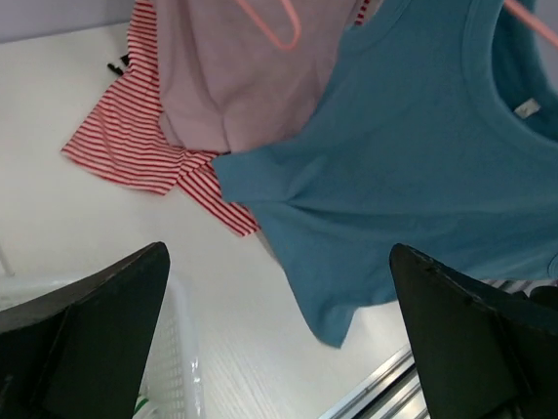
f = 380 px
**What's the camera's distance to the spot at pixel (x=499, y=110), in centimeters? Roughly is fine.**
30 centimeters

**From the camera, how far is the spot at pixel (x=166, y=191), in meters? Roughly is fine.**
0.55 meters

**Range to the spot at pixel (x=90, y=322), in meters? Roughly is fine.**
0.09 meters

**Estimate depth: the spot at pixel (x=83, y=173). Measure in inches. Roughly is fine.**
21 inches

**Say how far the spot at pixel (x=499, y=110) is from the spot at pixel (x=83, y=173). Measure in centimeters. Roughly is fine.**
51 centimeters

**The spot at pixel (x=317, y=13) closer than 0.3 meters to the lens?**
no

